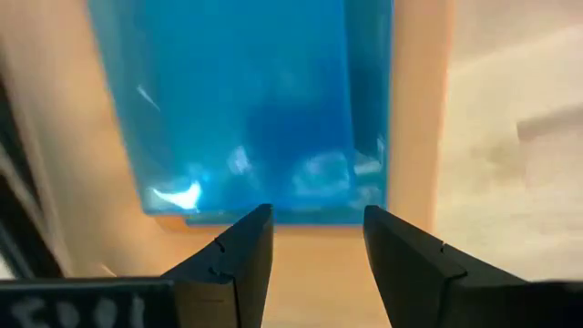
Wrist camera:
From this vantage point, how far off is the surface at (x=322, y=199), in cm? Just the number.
19.3
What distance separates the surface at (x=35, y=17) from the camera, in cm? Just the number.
18.5
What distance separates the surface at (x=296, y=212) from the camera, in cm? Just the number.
19.8
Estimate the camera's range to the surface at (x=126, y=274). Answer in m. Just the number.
0.238
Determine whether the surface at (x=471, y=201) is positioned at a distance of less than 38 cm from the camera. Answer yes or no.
yes
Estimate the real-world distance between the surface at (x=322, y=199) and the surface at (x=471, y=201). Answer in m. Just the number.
0.097
